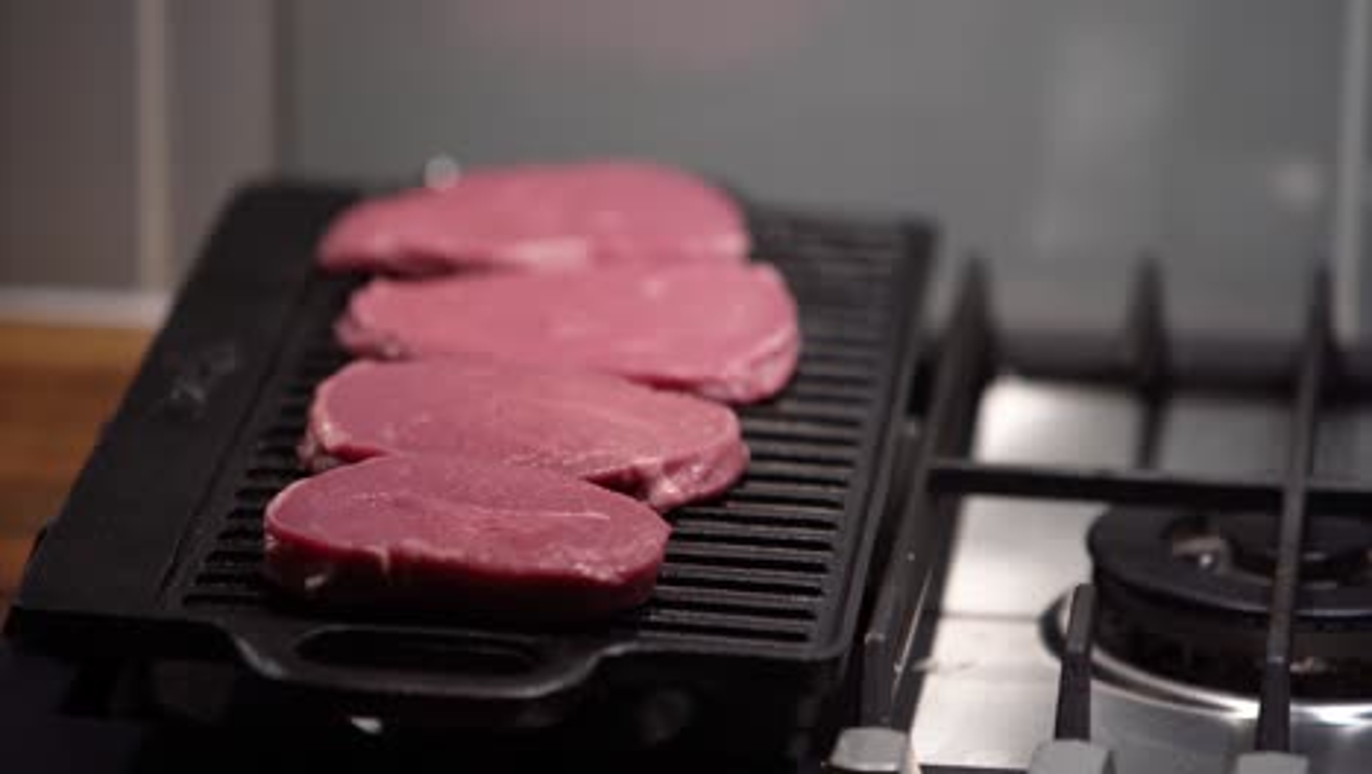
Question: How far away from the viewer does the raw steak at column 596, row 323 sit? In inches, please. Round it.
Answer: The depth is 49 in.

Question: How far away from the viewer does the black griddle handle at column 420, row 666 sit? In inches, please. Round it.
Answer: The depth is 42 in.

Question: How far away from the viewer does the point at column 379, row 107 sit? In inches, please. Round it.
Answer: The depth is 59 in.

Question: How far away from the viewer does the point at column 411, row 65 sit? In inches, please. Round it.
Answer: The depth is 59 in.

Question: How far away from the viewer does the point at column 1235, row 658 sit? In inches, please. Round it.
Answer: The depth is 45 in.

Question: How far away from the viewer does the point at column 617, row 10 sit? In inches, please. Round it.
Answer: The depth is 58 in.

